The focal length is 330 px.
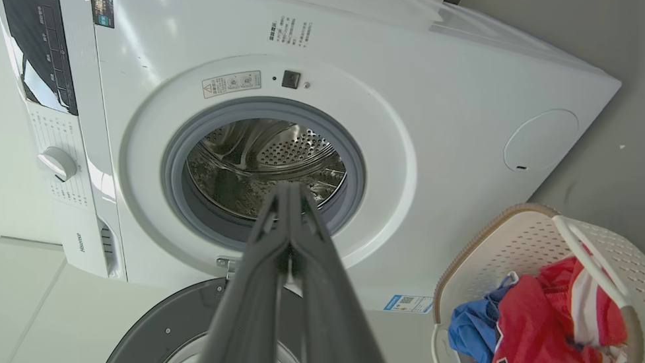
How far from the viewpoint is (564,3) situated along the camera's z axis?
2.057ft

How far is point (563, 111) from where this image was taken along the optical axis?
0.50 meters

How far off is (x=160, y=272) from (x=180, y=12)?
1.671ft

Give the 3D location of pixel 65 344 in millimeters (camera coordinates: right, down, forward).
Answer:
(-899, 578, 1042)

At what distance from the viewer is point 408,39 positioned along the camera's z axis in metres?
0.40

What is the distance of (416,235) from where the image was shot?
641 millimetres

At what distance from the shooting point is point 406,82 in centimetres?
43.8

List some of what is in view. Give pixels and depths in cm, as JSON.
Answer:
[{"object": "control panel", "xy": [40, 49], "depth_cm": 36.3}, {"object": "washer", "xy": [459, 92], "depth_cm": 45.9}]

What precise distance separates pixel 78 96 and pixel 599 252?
0.65 m

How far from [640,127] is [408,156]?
12.47 inches

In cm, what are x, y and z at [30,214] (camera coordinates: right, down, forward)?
(-125.6, 14.3, 125.6)

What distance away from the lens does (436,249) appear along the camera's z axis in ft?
2.21

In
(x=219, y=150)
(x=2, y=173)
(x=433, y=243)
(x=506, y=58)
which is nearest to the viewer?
(x=506, y=58)

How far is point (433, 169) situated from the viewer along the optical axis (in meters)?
0.54

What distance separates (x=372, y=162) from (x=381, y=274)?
29.3 centimetres

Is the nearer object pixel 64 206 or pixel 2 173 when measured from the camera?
pixel 64 206

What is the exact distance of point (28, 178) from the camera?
3.732 feet

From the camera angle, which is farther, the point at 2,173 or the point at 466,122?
the point at 2,173
